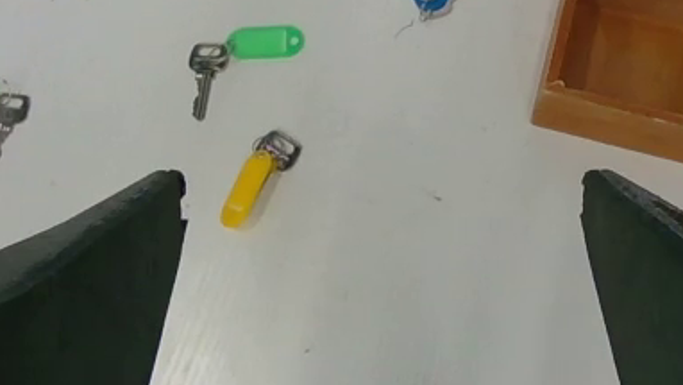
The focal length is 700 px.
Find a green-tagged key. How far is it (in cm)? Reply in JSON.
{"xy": [278, 40], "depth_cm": 43.8}
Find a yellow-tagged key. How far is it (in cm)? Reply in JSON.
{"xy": [274, 151], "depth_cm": 41.0}
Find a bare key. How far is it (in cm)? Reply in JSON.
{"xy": [8, 110], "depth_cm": 43.1}
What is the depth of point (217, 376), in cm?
36.8
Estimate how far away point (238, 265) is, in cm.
39.0
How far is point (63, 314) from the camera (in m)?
0.093
